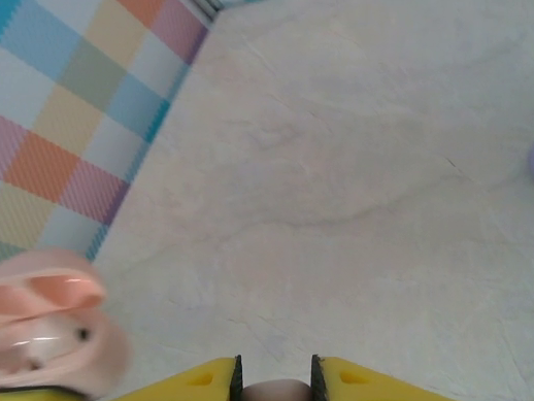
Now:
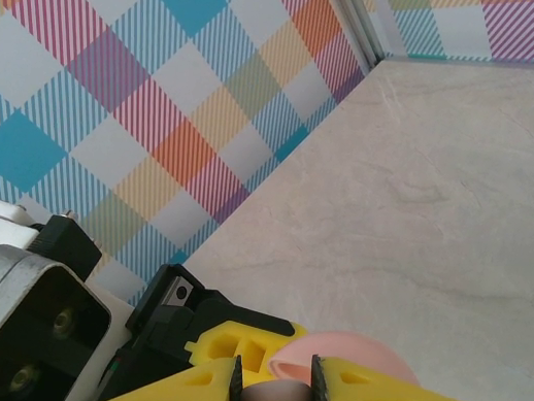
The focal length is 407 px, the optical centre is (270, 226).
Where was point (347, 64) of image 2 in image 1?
[188, 24]
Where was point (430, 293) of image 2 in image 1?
[304, 230]
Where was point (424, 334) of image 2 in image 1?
[307, 272]
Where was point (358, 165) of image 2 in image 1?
[219, 125]
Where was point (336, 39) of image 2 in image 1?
[167, 2]
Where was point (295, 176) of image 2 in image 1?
[166, 156]
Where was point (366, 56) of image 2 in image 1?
[204, 10]
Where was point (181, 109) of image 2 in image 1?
[20, 123]
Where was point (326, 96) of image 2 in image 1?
[177, 63]
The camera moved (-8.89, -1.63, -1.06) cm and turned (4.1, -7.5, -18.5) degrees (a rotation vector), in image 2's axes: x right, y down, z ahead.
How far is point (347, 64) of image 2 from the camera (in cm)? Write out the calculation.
In image 1: (188, 24)
Lens distortion: small
Without the rotation = (188, 24) rotated by (-4.1, 7.5, 18.5) degrees = (304, 54)
Shift in x = 304 − 347 = -43 px
Pixels from centre = 304 − 270 = 34 px
Depth = (focal length × move right − pixels from centre × move ahead) / shift = (407 × (-8.89) − 34 × (-1.06)) / (-43) = (-3618.23 − (-36.04)) / (-43) = -3582.19 / (-43) = 83.3 cm
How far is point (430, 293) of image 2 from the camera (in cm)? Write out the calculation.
In image 1: (304, 230)
Lens distortion: small
Without the rotation = (304, 230) rotated by (-4.1, 7.5, 18.5) degrees = (350, 279)
Shift in x = 350 − 430 = -80 px
Pixels from centre = 350 − 270 = 80 px
Depth = (focal length × move right − pixels from centre × move ahead) / shift = (407 × (-8.89) − 80 × (-1.06)) / (-80) = (-3618.23 − (-84.8)) / (-80) = -3533.43 / (-80) = 44.2 cm
